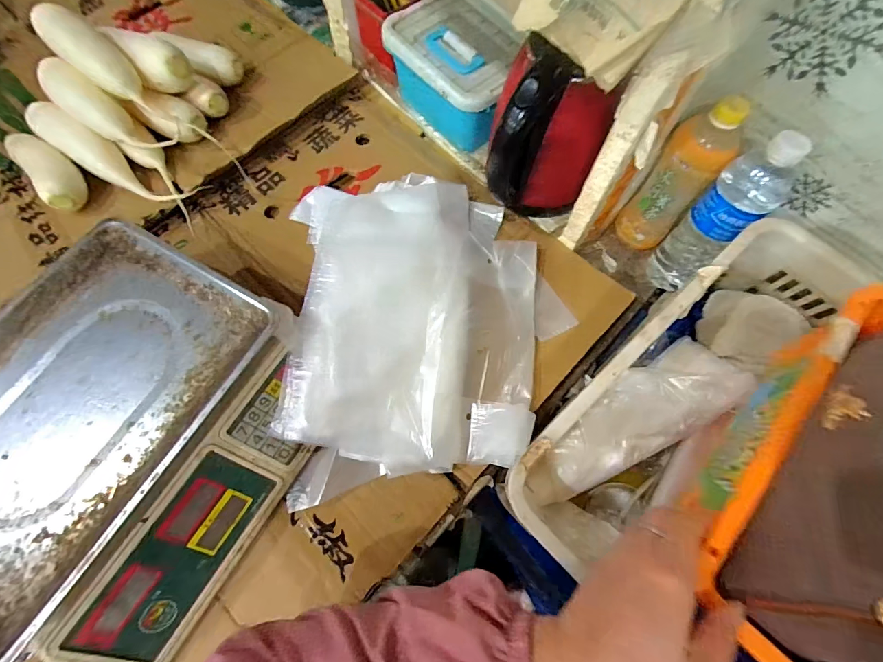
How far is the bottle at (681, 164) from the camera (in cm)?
48.2
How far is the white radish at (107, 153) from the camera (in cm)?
57.4
